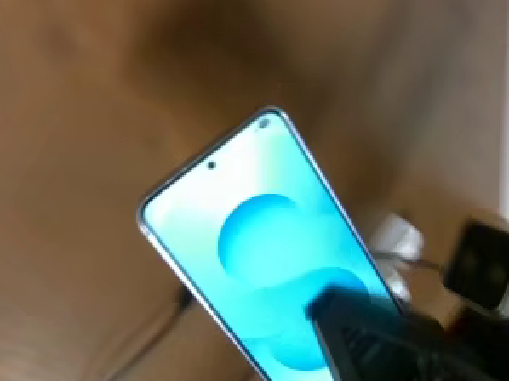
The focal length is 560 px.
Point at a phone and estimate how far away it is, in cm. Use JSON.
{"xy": [245, 223], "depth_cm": 21.8}
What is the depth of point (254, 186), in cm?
21.4
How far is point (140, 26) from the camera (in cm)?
26.9
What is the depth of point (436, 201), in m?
0.72
